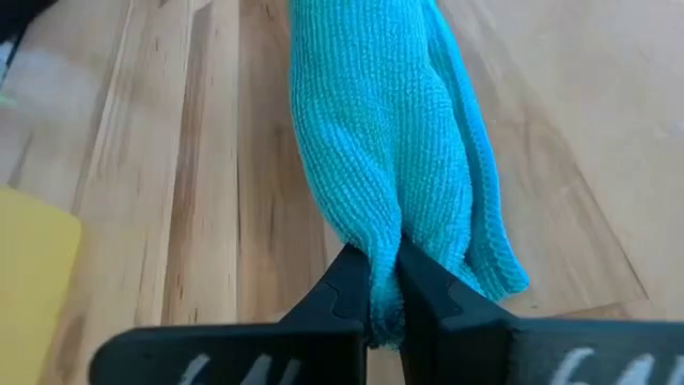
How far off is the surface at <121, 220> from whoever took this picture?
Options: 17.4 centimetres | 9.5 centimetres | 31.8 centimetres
17.4 centimetres
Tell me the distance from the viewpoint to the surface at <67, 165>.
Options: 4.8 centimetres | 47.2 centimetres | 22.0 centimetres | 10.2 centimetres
22.0 centimetres
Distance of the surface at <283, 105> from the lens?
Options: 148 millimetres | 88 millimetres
148 millimetres
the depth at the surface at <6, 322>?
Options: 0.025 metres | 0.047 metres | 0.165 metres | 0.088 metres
0.165 metres
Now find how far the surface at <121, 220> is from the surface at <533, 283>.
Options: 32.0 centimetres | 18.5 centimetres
18.5 centimetres
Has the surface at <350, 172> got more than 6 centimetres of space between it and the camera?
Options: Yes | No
Yes
